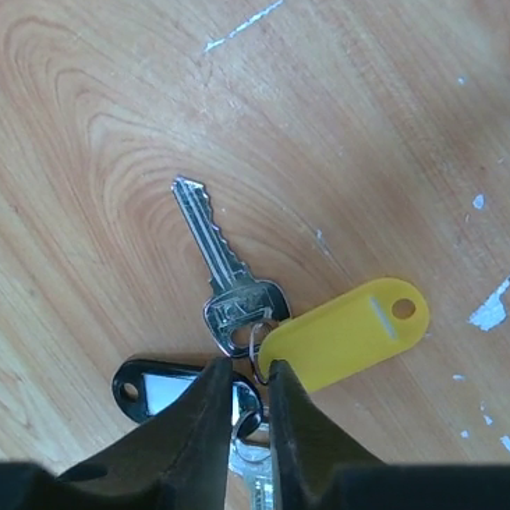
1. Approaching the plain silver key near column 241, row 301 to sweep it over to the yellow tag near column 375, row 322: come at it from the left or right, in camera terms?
left
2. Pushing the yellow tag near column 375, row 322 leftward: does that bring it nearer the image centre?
yes
